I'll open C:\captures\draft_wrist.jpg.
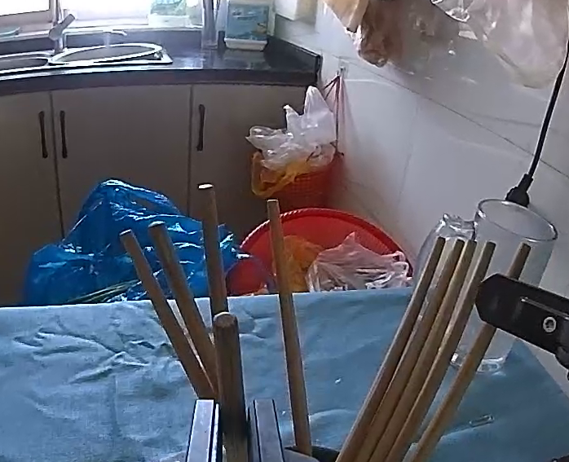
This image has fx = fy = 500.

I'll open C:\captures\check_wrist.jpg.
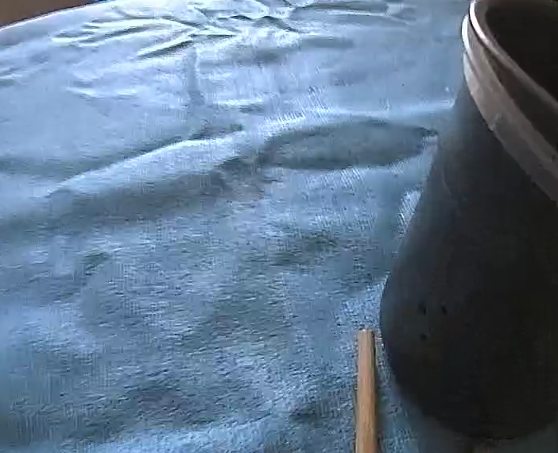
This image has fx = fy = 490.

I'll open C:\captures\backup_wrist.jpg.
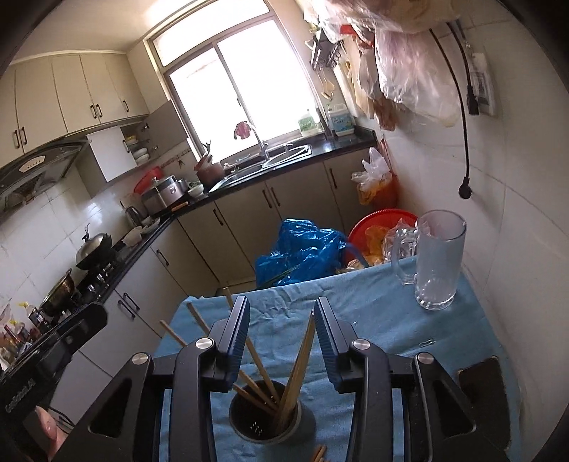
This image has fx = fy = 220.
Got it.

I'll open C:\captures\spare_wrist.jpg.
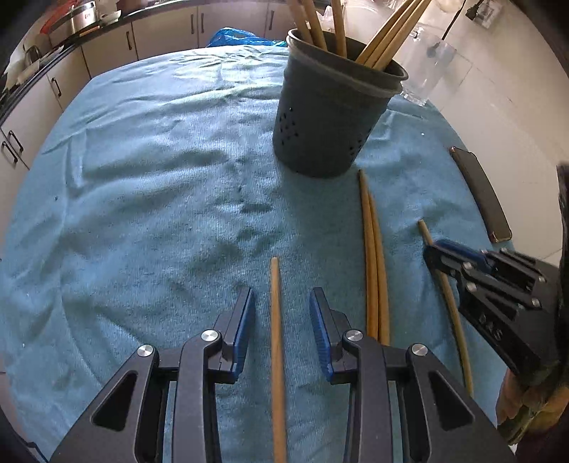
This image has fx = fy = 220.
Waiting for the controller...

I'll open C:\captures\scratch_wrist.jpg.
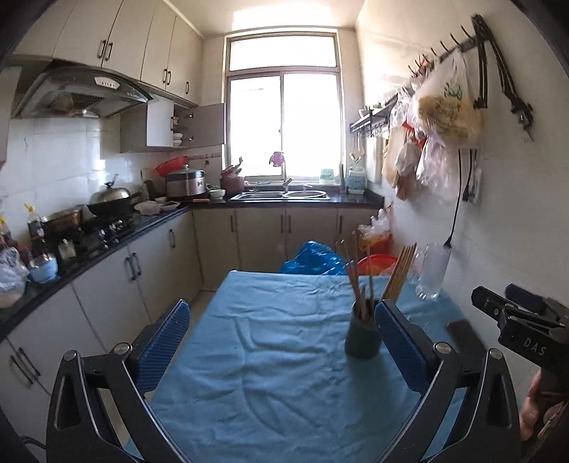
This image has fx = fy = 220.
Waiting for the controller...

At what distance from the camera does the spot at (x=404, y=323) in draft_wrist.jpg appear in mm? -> 231
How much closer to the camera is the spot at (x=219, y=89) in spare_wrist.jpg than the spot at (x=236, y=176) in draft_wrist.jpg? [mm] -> 1238
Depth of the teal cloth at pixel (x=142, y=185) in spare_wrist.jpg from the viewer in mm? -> 147
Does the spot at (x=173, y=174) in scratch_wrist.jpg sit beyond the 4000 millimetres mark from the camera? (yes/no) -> No
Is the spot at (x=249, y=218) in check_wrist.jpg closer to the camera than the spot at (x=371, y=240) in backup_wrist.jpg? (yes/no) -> Yes
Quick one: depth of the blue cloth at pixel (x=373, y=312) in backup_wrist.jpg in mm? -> 357
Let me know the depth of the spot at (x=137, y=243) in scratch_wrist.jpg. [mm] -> 986
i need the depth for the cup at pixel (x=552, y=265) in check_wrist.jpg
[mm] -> 75
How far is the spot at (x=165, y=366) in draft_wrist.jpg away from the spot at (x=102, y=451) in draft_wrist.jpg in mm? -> 104
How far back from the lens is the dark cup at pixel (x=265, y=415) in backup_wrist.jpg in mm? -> 219
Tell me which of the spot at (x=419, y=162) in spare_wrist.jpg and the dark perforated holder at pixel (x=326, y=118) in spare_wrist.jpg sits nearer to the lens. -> dark perforated holder at pixel (x=326, y=118) in spare_wrist.jpg
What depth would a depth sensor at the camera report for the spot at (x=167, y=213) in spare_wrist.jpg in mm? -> 143
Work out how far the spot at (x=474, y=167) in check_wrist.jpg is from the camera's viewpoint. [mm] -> 84
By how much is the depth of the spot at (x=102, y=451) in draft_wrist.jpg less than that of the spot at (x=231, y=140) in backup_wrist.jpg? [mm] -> 1443
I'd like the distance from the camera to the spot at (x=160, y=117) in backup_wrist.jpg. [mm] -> 1541
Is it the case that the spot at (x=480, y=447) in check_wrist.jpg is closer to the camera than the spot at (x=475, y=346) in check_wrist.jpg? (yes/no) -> No
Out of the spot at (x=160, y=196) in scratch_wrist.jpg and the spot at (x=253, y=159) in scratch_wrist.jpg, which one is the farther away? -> spot at (x=253, y=159) in scratch_wrist.jpg
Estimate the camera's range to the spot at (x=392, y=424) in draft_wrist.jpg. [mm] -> 216
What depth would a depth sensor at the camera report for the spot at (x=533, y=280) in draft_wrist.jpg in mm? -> 423
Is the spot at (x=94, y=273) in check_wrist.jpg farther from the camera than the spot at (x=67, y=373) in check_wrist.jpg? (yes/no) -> Yes
